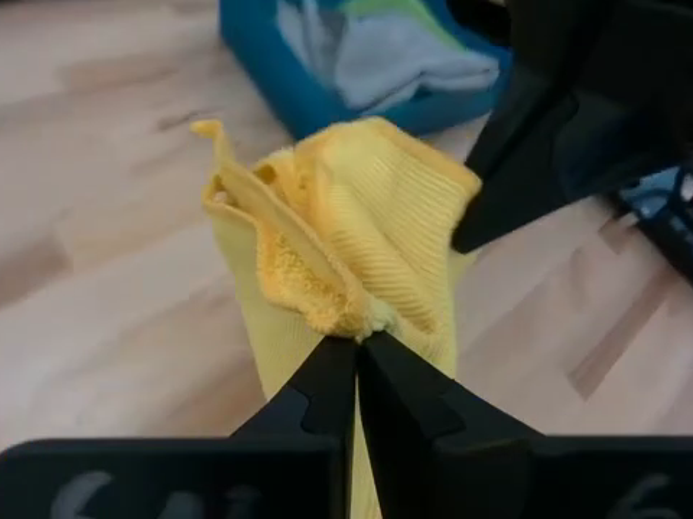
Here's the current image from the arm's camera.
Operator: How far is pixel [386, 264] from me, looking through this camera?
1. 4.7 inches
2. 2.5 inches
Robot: 1
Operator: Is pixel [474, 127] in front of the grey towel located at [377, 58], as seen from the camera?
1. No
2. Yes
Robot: 1
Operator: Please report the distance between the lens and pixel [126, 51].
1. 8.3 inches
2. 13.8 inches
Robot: 2
